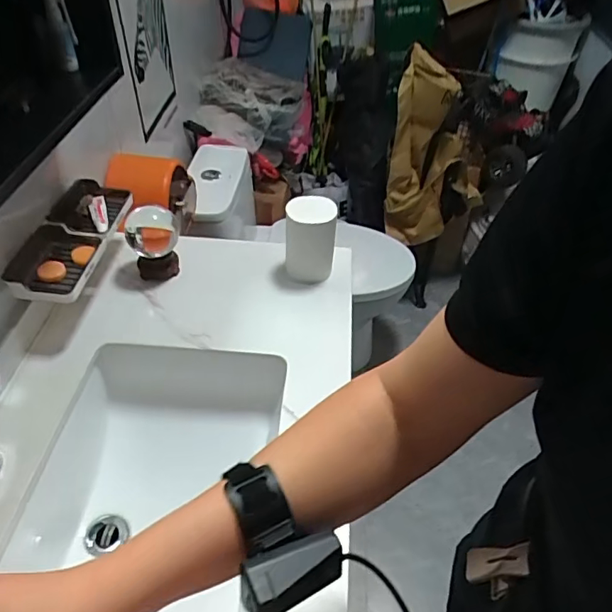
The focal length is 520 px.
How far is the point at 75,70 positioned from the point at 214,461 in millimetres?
599

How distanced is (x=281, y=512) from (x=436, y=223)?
4.886ft

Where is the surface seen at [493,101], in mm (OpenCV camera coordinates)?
(618, -672, 1710)

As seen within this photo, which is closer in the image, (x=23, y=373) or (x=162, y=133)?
(x=23, y=373)

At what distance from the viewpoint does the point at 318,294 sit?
0.890 m

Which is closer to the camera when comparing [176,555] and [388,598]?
[176,555]

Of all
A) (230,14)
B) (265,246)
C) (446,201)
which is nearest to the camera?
(265,246)

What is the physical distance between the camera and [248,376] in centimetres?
81.4

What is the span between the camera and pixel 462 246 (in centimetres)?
194.2

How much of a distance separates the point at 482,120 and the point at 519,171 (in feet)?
0.704

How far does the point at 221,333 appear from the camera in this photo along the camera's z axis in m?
0.819

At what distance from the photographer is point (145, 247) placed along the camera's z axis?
81.9 centimetres

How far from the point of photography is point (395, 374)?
1.292 ft

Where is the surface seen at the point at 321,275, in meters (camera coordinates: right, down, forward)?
(0.027, -0.053, 0.906)

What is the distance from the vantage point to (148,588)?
323mm

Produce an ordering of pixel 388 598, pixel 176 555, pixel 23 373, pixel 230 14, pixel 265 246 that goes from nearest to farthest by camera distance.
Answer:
pixel 176 555, pixel 23 373, pixel 265 246, pixel 388 598, pixel 230 14

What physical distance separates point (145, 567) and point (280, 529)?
0.290 feet

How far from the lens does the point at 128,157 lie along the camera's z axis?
0.994m

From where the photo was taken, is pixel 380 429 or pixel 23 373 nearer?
pixel 380 429

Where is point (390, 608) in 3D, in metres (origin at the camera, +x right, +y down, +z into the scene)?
(0.205, 0.739, 1.269)

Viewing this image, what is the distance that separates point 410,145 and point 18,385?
1211 mm

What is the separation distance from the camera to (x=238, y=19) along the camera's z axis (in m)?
1.616

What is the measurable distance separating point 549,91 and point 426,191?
640 millimetres
